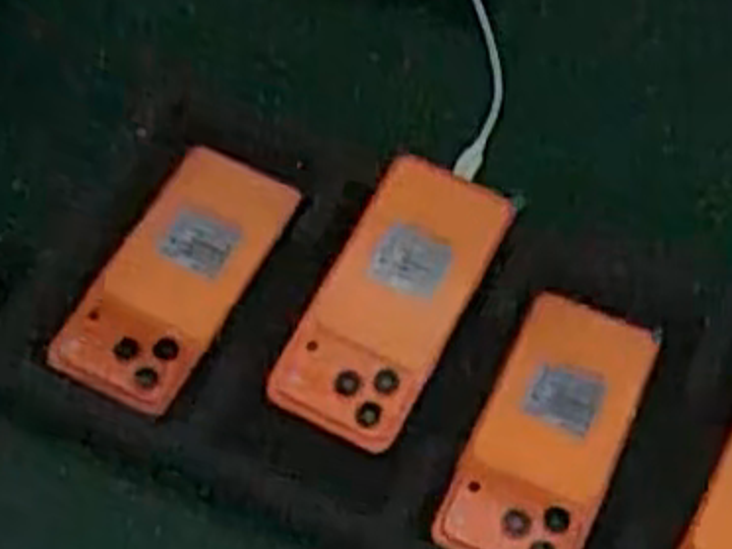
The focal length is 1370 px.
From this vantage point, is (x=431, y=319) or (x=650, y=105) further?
(x=650, y=105)

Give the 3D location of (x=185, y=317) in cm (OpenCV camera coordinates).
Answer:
(-10.2, 2.5, 77.6)

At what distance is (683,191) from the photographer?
150.9 cm

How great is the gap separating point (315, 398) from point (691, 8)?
764 millimetres

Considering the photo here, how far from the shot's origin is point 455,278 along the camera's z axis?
2.549 ft

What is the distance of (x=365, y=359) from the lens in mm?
758

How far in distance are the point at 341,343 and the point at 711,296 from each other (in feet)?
2.666

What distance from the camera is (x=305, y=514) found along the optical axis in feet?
2.389

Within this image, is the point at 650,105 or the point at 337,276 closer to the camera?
the point at 337,276

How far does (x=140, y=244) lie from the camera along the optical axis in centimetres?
79.3

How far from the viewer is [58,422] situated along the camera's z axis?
29.48 inches

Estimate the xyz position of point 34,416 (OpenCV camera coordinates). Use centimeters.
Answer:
(-18.1, 7.7, 74.9)

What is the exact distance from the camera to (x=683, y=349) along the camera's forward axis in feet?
4.748

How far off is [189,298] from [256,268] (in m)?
0.042

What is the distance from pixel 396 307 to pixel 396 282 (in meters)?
0.016

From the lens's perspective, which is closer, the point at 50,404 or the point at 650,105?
the point at 50,404

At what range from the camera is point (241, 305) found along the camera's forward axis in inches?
30.92

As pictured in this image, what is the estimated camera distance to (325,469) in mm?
738

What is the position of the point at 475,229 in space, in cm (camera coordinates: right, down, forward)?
(6.2, -2.6, 78.4)

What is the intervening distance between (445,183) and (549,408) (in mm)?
144

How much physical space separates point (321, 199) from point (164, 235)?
0.094m
